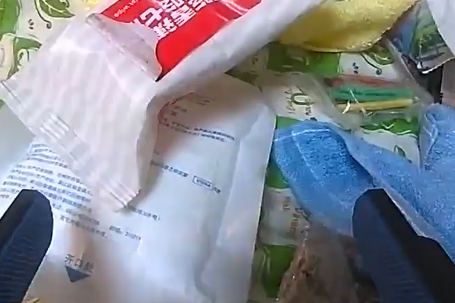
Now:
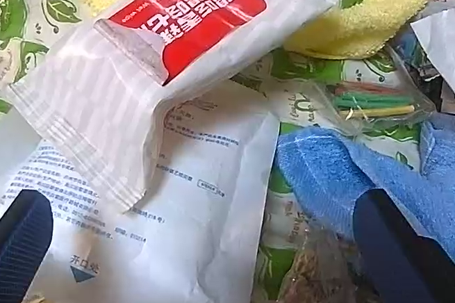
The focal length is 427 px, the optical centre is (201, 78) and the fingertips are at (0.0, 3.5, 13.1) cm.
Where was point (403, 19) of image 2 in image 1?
[401, 10]
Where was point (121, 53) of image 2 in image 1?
[114, 48]
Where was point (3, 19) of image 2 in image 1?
out of view
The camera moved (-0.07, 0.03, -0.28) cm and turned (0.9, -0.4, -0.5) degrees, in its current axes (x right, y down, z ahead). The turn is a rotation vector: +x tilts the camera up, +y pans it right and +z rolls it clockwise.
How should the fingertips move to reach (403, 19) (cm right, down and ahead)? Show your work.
In image 1: (401, 10)
Lens distortion: too large to triangulate
Depth by eye ≈ 21.3 cm
Right of the camera ≈ 11.0 cm
Down from the camera ≈ -3.2 cm
Offset = (right, down, depth) − fingertips = (11.0, -3.2, 21.3) − (0.0, 3.5, 13.1) = (11.0, -6.7, 8.2) cm
Is that point where the fingertips would close? no
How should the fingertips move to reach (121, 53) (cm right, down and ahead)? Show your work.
In image 1: (114, 48)
Lens distortion: small
Corrected for the turn = (114, 48) rotated by (-0.9, 0.4, 0.5) degrees = (117, 54)
Shift in x = 117 − 121 = -4 px, too small to triangulate
Depth by eye ≈ 15.4 cm
Right of the camera = (x − centre x) × depth ÷ focal length = (121 − 201) × 15.4 ÷ 427 = -2.9 cm
Down from the camera = (y − centre y) × depth ÷ focal length = (53 − 78) × 15.4 ÷ 427 = -0.9 cm
Offset = (right, down, depth) − fingertips = (-2.9, -0.9, 15.4) − (0.0, 3.5, 13.1) = (-2.9, -4.4, 2.3) cm
Is that point where the fingertips would close? no
